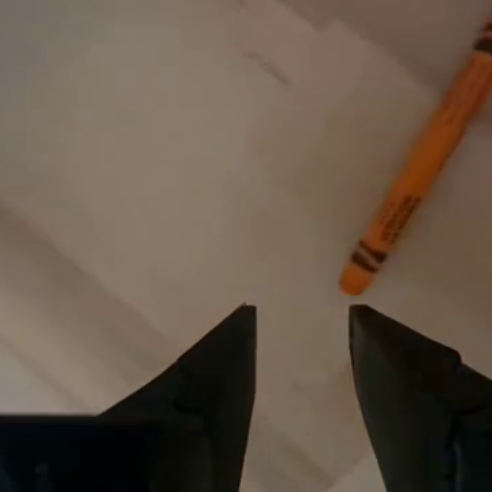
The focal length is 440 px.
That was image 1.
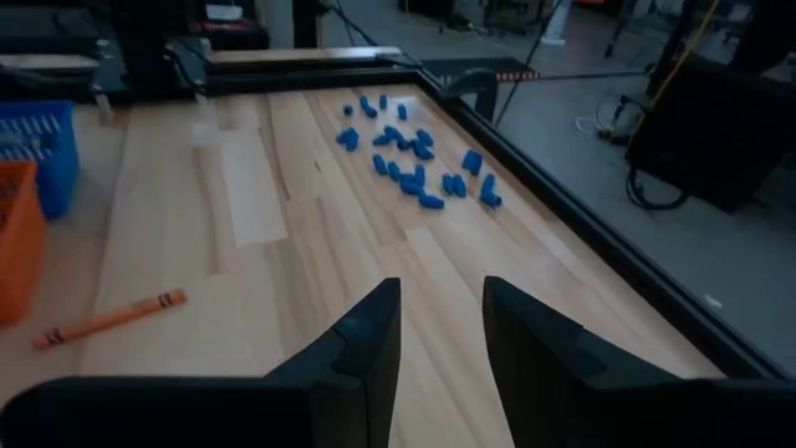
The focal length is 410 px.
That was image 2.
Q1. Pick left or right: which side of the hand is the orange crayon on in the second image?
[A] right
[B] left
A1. [B]

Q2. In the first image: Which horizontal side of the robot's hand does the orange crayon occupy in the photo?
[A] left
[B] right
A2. [B]

